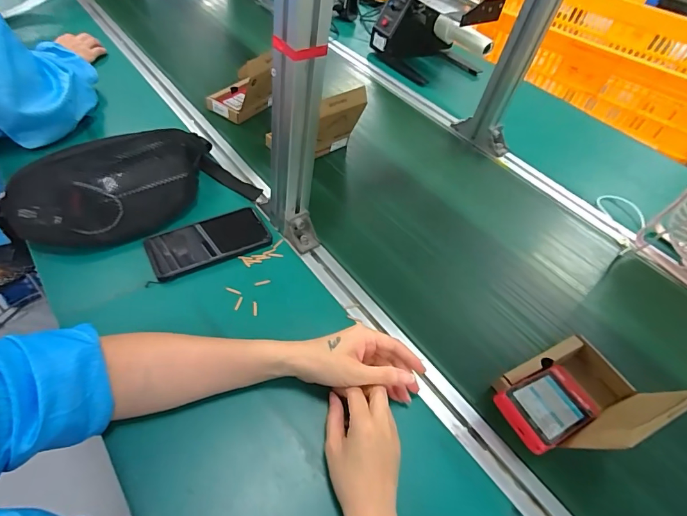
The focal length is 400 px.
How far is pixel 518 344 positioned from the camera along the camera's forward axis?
542mm

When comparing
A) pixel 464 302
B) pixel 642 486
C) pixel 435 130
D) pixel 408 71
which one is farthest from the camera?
pixel 408 71

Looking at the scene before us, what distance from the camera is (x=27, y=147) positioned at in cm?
61.1

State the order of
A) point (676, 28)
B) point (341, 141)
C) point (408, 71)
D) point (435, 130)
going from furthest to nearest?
point (676, 28) > point (408, 71) > point (435, 130) > point (341, 141)

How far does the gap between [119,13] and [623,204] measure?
1.314 metres

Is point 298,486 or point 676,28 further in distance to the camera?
point 676,28

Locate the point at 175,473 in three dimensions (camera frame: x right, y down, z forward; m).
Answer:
(-0.163, 0.208, 0.372)

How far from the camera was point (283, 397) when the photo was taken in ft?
1.410

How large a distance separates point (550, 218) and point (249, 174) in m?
0.513

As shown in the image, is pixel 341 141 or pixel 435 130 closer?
pixel 341 141

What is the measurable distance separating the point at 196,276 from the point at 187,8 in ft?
3.291

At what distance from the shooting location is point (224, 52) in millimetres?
1049

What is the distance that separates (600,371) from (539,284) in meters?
0.149

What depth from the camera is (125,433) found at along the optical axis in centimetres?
37.8

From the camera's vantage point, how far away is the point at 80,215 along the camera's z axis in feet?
1.663

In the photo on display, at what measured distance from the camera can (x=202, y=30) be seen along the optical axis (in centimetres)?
108.6

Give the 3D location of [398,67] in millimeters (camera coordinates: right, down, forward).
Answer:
(131, -465, 1004)

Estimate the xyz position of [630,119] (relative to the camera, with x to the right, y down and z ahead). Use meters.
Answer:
(0.748, -0.364, 1.145)

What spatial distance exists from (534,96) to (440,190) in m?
0.501

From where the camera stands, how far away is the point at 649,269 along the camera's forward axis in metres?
0.669

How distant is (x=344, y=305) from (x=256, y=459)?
20.9 centimetres

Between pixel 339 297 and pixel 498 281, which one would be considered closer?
pixel 339 297

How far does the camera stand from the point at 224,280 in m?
0.513
